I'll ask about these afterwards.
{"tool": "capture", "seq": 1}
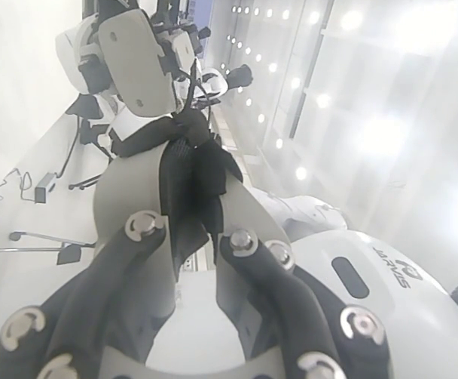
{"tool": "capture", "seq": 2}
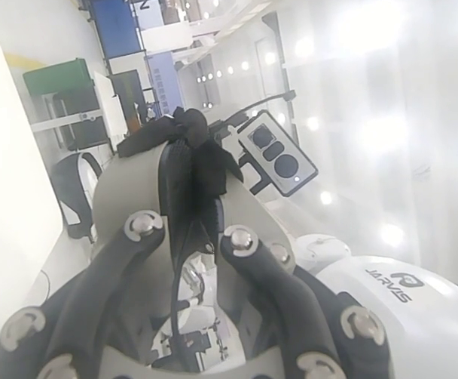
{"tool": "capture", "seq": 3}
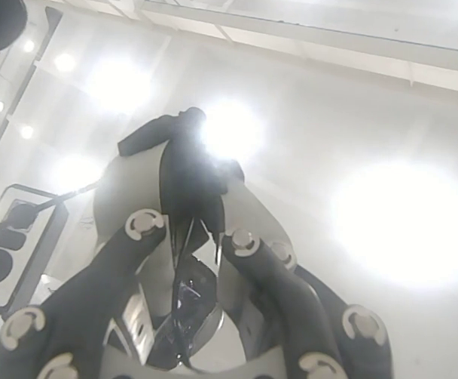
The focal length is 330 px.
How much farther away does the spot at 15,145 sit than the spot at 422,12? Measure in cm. 271.0 centimetres
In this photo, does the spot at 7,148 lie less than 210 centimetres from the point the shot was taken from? no
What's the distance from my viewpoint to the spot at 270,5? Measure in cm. 297.0 centimetres
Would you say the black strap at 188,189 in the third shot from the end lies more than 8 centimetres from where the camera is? yes
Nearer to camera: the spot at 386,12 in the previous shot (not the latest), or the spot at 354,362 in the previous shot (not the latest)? the spot at 354,362 in the previous shot (not the latest)
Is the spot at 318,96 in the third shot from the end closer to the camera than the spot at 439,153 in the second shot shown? no
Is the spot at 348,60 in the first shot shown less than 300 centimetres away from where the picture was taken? no
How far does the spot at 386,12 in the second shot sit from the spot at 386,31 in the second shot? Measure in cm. 23.3 centimetres
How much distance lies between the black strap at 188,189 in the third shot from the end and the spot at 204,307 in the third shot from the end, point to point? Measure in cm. 34.4 centimetres
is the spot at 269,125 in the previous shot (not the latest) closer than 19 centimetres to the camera no
